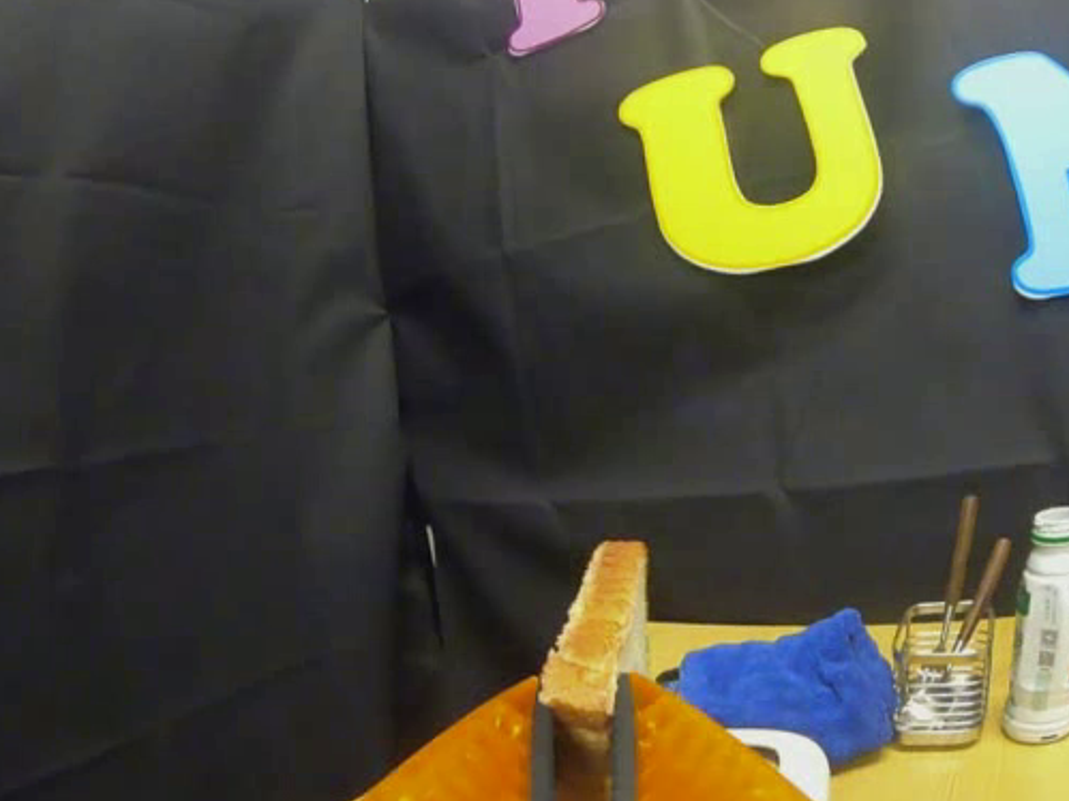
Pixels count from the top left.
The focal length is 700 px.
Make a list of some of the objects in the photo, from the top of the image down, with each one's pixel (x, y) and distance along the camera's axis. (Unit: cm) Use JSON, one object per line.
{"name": "yellow letter U", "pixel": [701, 210], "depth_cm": 76.7}
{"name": "blue cloth", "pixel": [827, 682], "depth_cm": 46.6}
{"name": "metal wire basket", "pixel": [941, 692], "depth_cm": 42.8}

